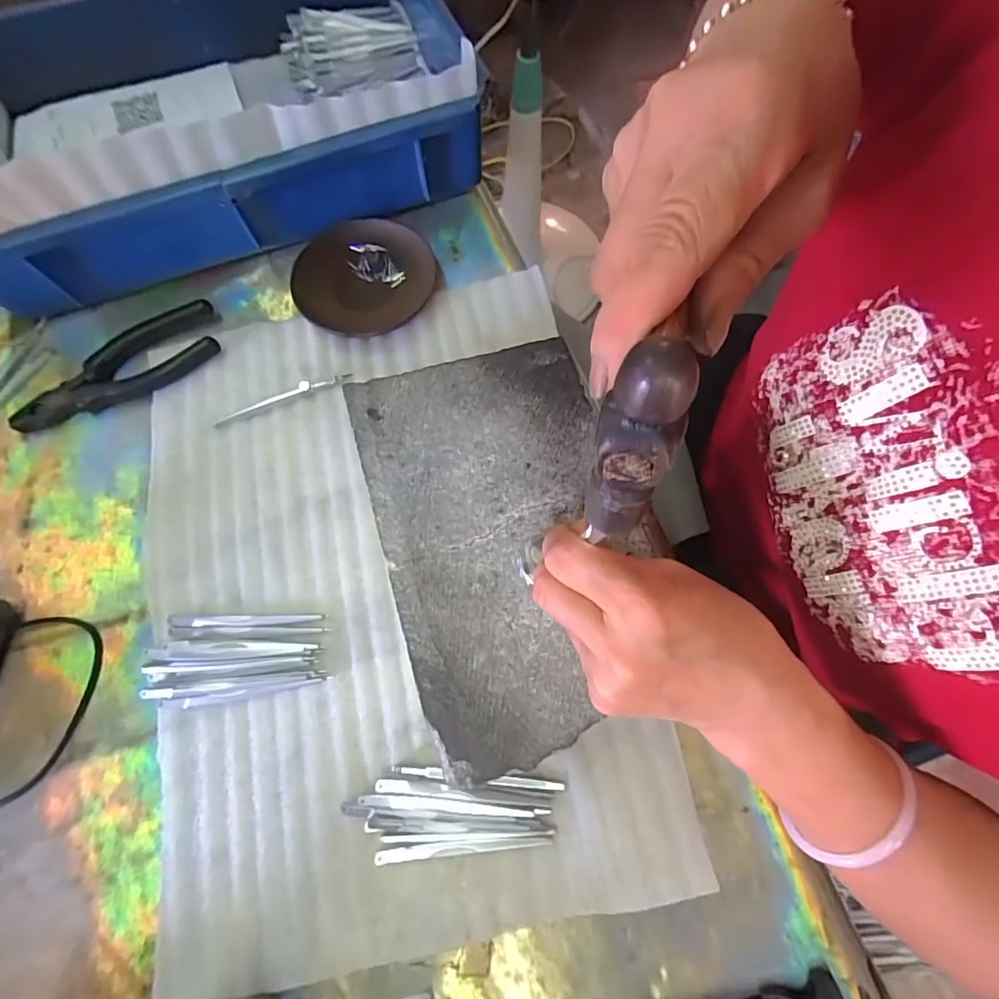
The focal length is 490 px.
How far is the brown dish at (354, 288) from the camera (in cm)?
41.3
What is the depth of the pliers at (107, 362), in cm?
38.6
